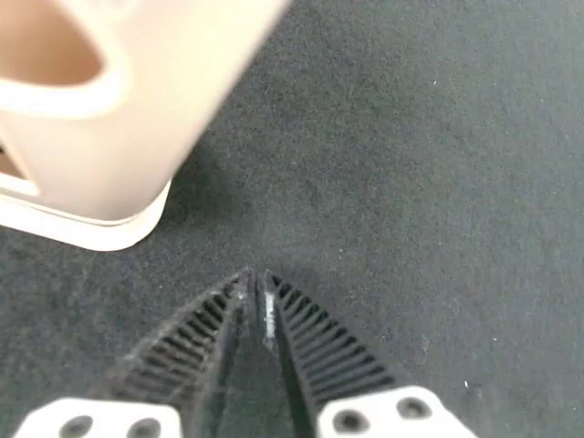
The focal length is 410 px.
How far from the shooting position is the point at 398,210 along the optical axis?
17.0 cm

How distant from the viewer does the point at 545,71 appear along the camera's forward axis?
223mm

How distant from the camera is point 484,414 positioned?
0.16 m

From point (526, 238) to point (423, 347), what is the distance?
0.250ft

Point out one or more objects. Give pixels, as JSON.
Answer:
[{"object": "basket", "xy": [137, 136]}]

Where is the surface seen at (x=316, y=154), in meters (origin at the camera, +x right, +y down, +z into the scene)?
(0.012, -0.022, 0.160)

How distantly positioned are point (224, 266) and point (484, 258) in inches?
4.53

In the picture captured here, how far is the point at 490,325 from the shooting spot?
0.17 m

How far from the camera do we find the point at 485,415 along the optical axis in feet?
0.54

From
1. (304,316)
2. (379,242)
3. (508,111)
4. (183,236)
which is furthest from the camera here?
(508,111)

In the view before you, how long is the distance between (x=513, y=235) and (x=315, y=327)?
0.431 feet

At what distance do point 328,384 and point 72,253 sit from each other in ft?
0.28

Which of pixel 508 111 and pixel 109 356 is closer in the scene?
pixel 109 356

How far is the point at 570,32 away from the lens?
24.1 cm

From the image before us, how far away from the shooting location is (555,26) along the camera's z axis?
0.24 meters

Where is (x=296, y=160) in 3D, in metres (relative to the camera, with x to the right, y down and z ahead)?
(0.004, -0.020, 0.157)

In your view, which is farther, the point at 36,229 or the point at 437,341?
the point at 437,341

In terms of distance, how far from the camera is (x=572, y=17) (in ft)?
0.81
